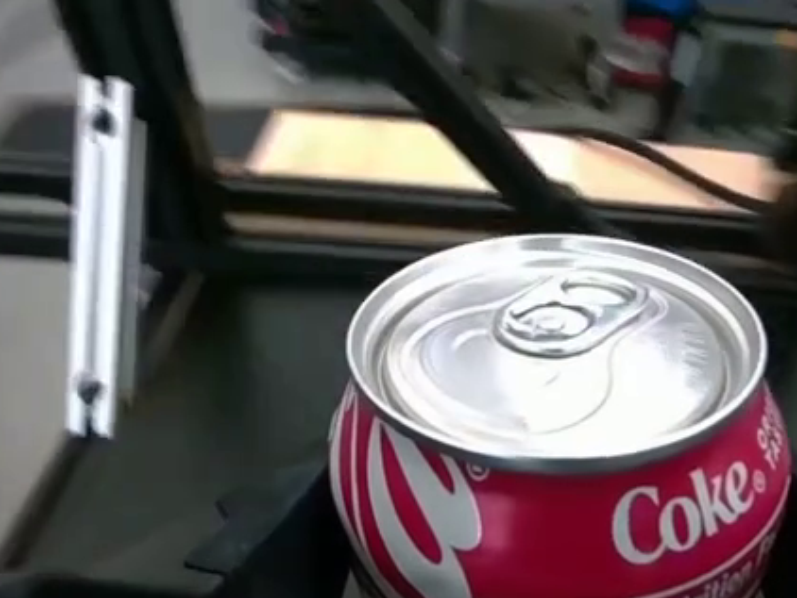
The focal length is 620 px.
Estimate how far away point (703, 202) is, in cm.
43.2
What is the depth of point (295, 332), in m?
0.328
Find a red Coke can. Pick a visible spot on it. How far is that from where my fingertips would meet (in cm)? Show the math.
Where the fingertips would meet: pixel (545, 447), depth ≈ 10.9 cm
Red Coke can: pixel (556, 470), depth ≈ 7.1 cm
Forward = object depth − fingertip depth = 7.1 − 10.9 = -3.8 cm
Right of the fingertips ≈ -0.2 cm
Down from the fingertips ≈ -0.4 cm
Distance = √(forward² + right² + down²) = √((-3.8)² + (-0.2)² + (-0.4)²) = 3.8 cm
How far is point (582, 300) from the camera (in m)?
0.093
